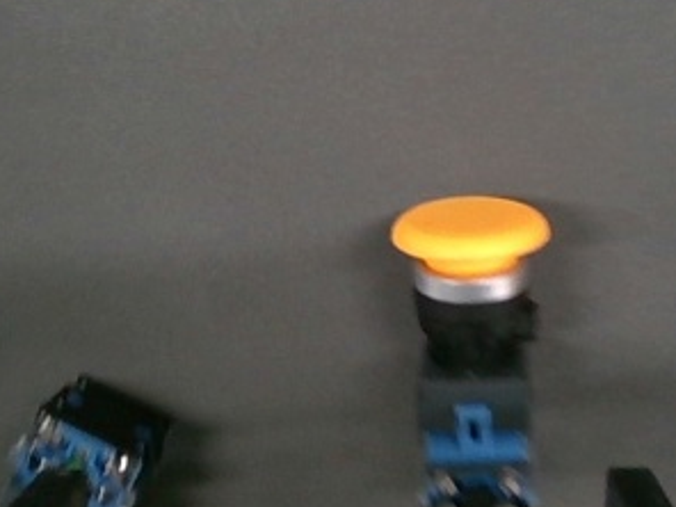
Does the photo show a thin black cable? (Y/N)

N

